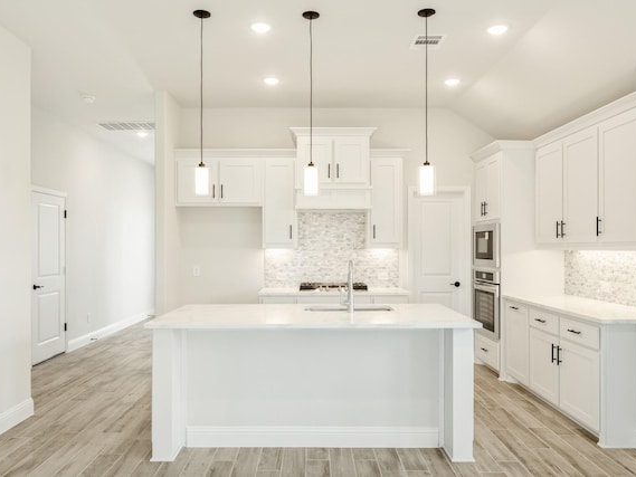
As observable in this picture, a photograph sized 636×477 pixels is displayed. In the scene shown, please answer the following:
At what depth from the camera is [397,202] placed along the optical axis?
533cm

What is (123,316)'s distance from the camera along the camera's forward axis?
25.8 feet

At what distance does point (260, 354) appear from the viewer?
3.30m

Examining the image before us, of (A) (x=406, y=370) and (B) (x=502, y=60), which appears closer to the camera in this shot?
(A) (x=406, y=370)

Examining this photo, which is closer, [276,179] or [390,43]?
[390,43]

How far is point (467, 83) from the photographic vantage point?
4.85 meters

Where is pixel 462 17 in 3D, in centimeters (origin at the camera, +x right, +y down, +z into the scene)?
(103, -159, 342)

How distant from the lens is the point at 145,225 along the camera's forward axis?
8.94 meters

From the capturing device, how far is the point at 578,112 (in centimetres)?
431

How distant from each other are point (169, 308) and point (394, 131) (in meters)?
3.31

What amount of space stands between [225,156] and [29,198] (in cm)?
208

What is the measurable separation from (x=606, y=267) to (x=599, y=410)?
140cm

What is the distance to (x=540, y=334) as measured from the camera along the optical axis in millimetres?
4100

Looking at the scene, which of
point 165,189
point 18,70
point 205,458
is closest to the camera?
point 205,458

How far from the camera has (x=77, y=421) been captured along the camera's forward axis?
373 cm

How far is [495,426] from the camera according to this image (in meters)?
3.67

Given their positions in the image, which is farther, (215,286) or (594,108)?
(215,286)

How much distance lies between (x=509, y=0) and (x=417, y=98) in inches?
85.5

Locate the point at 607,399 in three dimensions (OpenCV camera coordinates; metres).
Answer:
(1.97, 1.10, 3.27)

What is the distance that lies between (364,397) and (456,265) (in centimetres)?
281

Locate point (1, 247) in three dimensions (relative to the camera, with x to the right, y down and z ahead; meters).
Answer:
(-2.34, 0.07, 3.48)

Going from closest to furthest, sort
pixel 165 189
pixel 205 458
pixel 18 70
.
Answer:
1. pixel 205 458
2. pixel 18 70
3. pixel 165 189

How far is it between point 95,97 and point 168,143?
93cm
